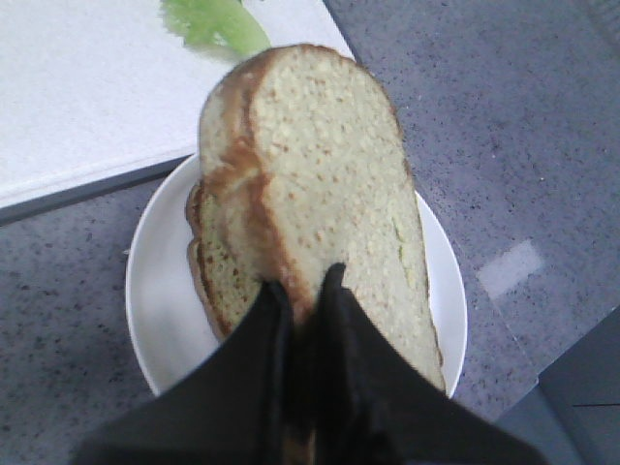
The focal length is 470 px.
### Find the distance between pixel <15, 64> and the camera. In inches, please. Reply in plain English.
From the lens, pixel <15, 64> is about 9.5 inches away.

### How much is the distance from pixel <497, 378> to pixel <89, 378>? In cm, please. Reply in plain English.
Pixel <89, 378> lies at a distance from pixel <497, 378> of about 22.3 centimeters.

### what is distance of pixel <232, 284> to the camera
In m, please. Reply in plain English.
The estimated depth of pixel <232, 284> from the camera is 0.197 meters.

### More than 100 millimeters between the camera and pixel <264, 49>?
yep

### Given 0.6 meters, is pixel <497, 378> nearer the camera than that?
yep

